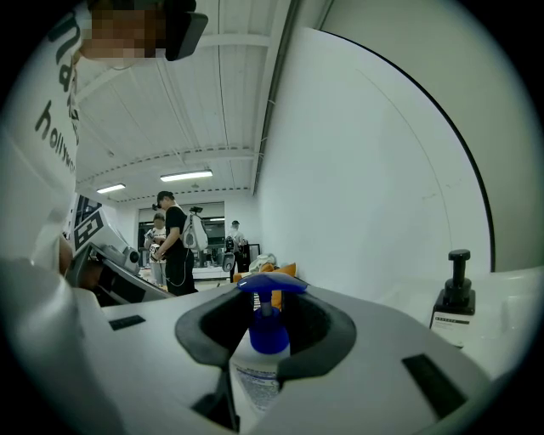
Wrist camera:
Measured from the camera, the surface at <383, 269> is 0.3 metres away.
Measured from the camera, the surface at <258, 118> is 1.4 metres away.
Measured from the camera, the surface at <195, 114> is 1.3 metres away.
Measured from the camera, the surface at <182, 184> is 2.7 metres away.
Measured from the camera, the surface at <374, 215> is 0.3 metres away.
Measured from the camera, the surface at <184, 164> is 2.0 metres away.
The scene depth at the surface at <293, 121> is 0.9 metres.
